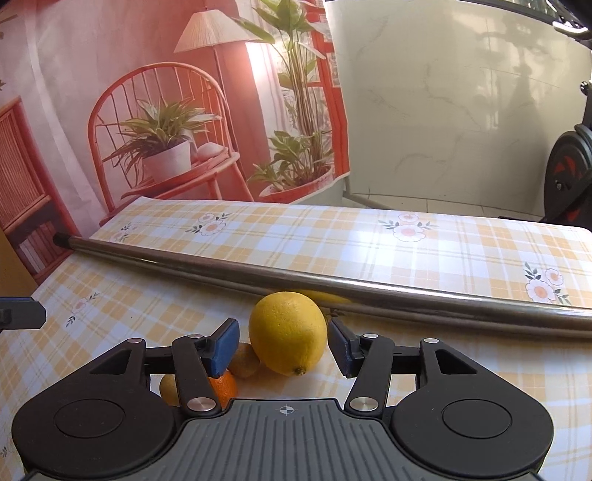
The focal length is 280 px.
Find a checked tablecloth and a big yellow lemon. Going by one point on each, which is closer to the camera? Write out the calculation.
Checked tablecloth: at (463, 251), depth ≈ 25.7 cm
Big yellow lemon: at (288, 332), depth ≈ 17.6 cm
Comparison: 17.6 < 25.7
Closer: big yellow lemon
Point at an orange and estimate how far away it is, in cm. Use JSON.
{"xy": [224, 387], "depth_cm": 17.2}
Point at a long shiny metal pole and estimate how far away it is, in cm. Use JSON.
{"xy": [407, 292], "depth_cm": 19.9}
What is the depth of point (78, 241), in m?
0.428
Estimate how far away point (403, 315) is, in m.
0.202
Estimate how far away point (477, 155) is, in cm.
96.0
